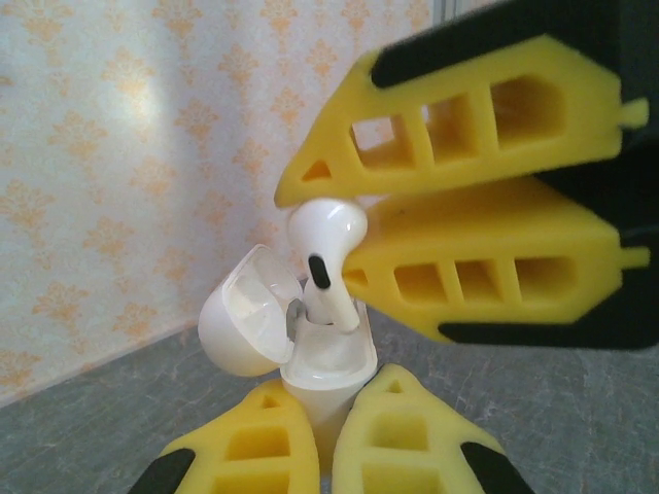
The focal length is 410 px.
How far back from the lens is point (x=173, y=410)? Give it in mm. 451 millimetres
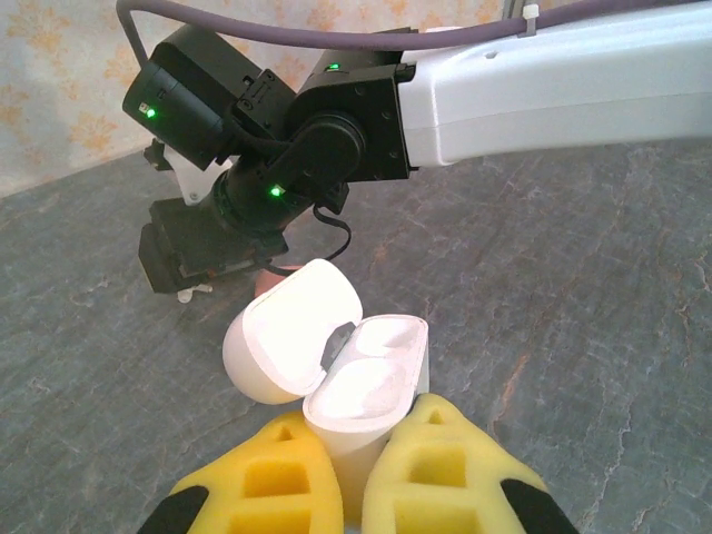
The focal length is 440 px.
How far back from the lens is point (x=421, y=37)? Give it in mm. 213 millimetres
